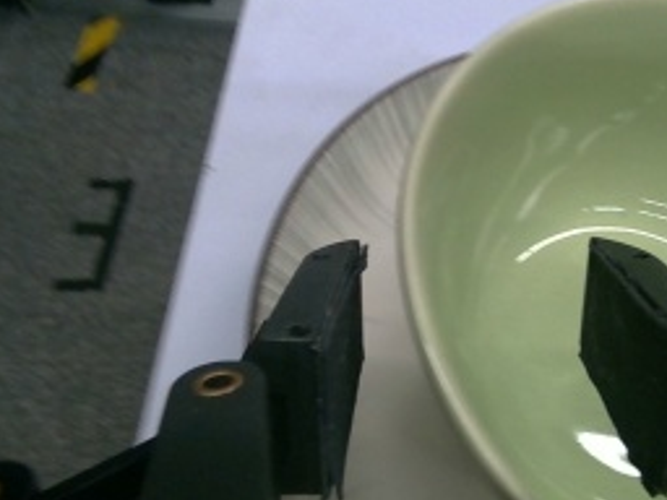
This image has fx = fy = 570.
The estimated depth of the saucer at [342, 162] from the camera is 14.7 centimeters.
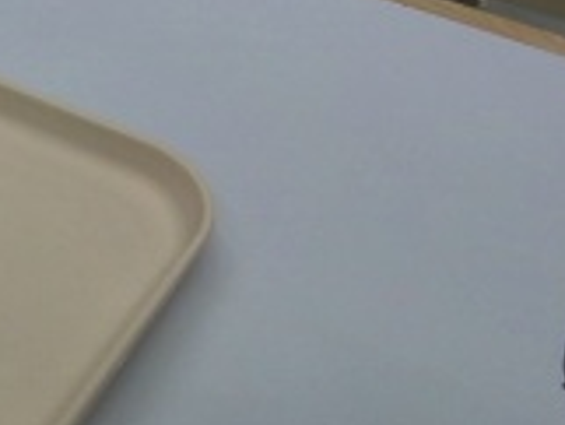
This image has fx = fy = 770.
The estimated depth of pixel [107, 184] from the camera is 22.4 centimeters.
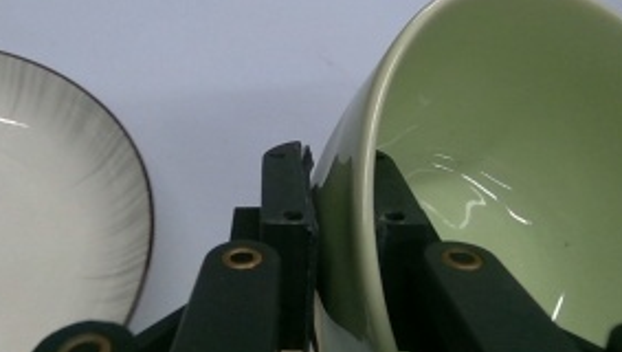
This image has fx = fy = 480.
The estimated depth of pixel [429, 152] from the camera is 15.0 centimeters.
